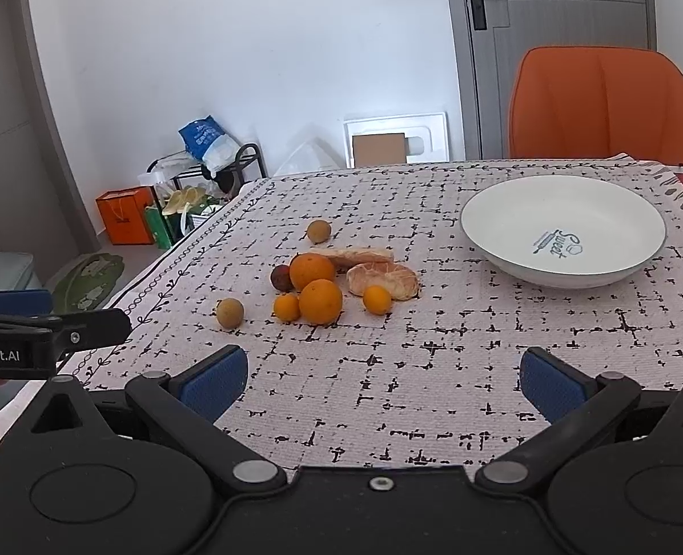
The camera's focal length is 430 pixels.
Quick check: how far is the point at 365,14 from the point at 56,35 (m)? 2.05
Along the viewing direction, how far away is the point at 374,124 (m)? 1.81
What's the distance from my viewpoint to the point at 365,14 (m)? 1.56
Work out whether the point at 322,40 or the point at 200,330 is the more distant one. point at 322,40
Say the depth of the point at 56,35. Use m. 1.95
